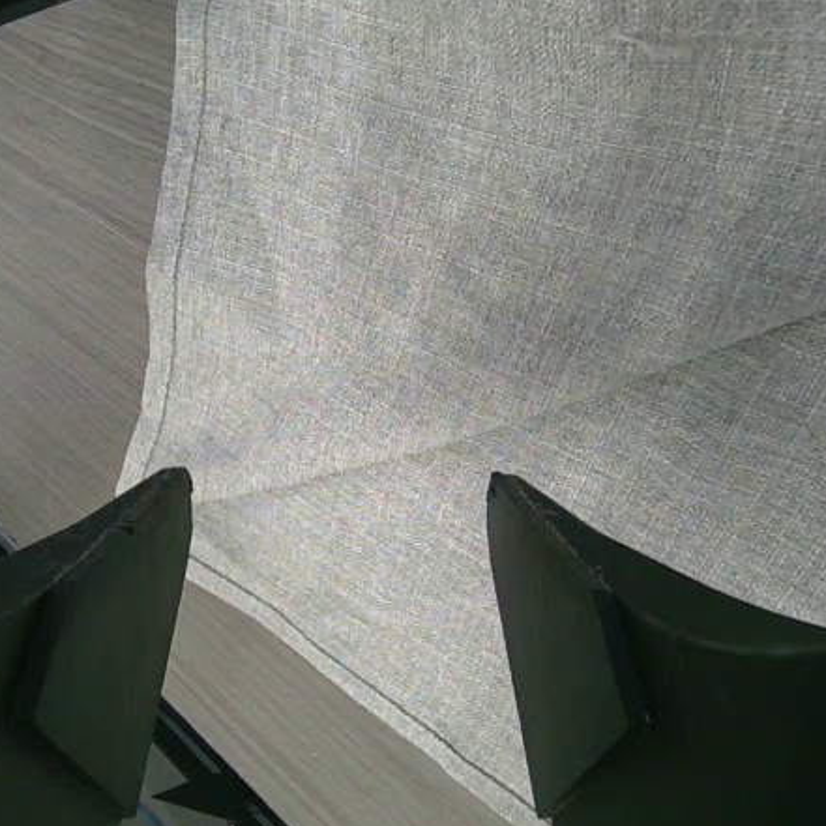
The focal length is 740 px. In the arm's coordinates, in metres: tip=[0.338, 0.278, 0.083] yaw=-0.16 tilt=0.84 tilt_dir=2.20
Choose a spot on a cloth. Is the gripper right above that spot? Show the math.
Cloth: at (594, 236)
Spot straight below the gripper: (485, 411)
Error right in the picture ≈ 0.025 m
Error up in the picture ≈ 0.048 m
Picture right, in the arm's axes = (cos(yaw), sin(yaw)) = (cos(-0.16), sin(-0.16)) = (0.987, -0.159)
Picture up, in the arm's axes = (-sin(yaw), cos(yaw)) = (0.159, 0.987)
Move = error right * picture right + error up * picture up = 0.025 * (0.987, -0.159) + 0.048 * (0.159, 0.987) = (0.032, 0.043) m
Goal = tip + move = (0.338, 0.278) + (0.032, 0.043) = (0.370, 0.321) m
Distance to move = sqrt(0.032^2 + 0.043^2) = 0.054 m
Lined up (within 0.02 m)? 0.054 >= 0.02, so no
